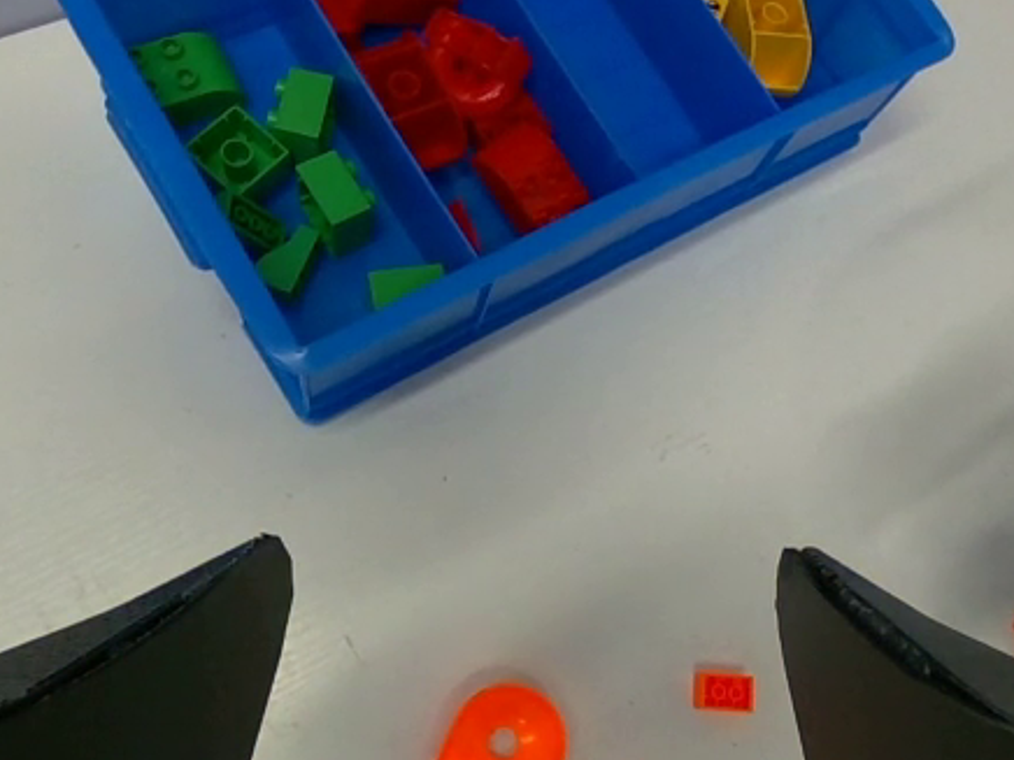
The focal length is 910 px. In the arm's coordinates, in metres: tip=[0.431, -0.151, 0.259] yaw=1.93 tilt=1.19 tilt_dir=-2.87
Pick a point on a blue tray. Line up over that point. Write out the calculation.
Blue tray: pixel (596, 40)
Where the gripper would land: (427, 665)
Error right in the image ≈ 0.069 m
Error up in the image ≈ 0.320 m
Image right, in the arm's axes = (cos(yaw), sin(yaw)) = (cos(1.93), sin(1.93)) = (-0.352, 0.936)
Image up, in the arm's axes = (-sin(yaw), cos(yaw)) = (-0.936, -0.352)
Move = error right × image right + error up × image up = 0.069 × (-0.352, 0.936) + 0.320 × (-0.936, -0.352) = (-0.324, -0.048) m
Target = tip + move = (0.431, -0.151) + (-0.324, -0.048) = (0.107, -0.199) m
Length of the move = √((-0.324)² + (-0.048)²) = 0.328 m
Lined up already (within 0.02 m)? 0.328 ≥ 0.02, so no
